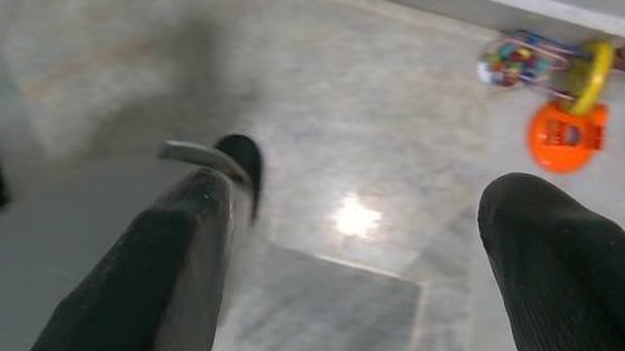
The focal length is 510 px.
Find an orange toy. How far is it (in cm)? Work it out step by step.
Position in the image: (561, 139)
Endpoints: (528, 136), (602, 140)
Span in the image = sqrt((602 - 528)^2 + (140 - 136)^2) = 74 px
True span: about 8.6 cm
Distance = focal length * true span / span in the image = 510 * 8.6 / 74 = 59.3 cm
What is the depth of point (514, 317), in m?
0.089
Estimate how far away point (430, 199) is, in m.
0.641
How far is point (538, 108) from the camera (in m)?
0.640
